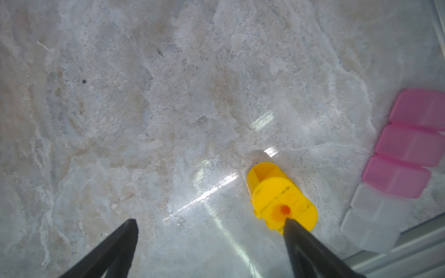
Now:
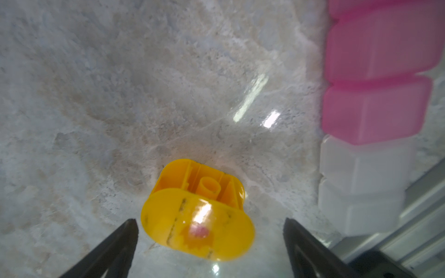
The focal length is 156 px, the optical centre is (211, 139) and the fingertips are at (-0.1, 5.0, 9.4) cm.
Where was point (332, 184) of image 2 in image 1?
[356, 214]
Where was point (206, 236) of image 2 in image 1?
[287, 214]
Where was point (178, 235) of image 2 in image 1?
[270, 208]
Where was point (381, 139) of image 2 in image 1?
[398, 195]
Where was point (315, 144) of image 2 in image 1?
[354, 185]
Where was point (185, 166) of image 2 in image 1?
[272, 168]
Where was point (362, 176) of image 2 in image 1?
[382, 212]
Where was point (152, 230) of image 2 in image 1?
[257, 200]
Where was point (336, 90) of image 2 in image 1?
[379, 158]
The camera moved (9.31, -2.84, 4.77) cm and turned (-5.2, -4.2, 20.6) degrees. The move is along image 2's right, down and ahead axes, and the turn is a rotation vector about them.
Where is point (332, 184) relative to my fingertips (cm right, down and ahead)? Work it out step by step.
In image 1: (356, 214)
Lens distortion: small
Without the rotation = (356, 214) rotated by (5.2, 4.2, -20.6) degrees = (391, 143)
Disparity in x = 391 − 332 = 59 px
Pixels from centre = 391 − 211 = 180 px
Depth = (focal length × move right − pixels from centre × move ahead) ÷ disparity = (156 × 9.31 − 180 × 4.77) ÷ 59 = (1452.36 − 858.6) ÷ 59 = 593.76 ÷ 59 = 10.1 cm
Right of the camera ≈ 7.9 cm
Down from the camera ≈ 2.7 cm
From the fingertips = (right, down, depth) − fingertips = (7.9, 2.7, 10.1) − (-0.1, 5.0, 9.4) = (8.0, -2.3, 0.7) cm
Is that point where the fingertips would close? no
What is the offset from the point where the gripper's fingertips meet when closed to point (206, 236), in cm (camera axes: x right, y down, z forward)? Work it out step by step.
In image 1: (287, 214)
Lens distortion: small
Without the rotation = (287, 214) rotated by (5.2, 4.2, -20.6) degrees = (319, 167)
Disparity in x = 319 − 206 = 113 px
Pixels from centre = 319 − 211 = 108 px
Depth = (focal length × move right − pixels from centre × move ahead) ÷ disparity = (156 × 9.31 − 108 × 4.77) ÷ 113 = (1452.36 − 515.16) ÷ 113 = 937.2 ÷ 113 = 8.3 cm
Right of the camera ≈ -0.3 cm
Down from the camera ≈ 4.8 cm
From the fingertips = (right, down, depth) − fingertips = (-0.3, 4.8, 8.3) − (-0.1, 5.0, 9.4) = (-0.2, -0.2, -1.1) cm
Is that point where the fingertips would close? yes
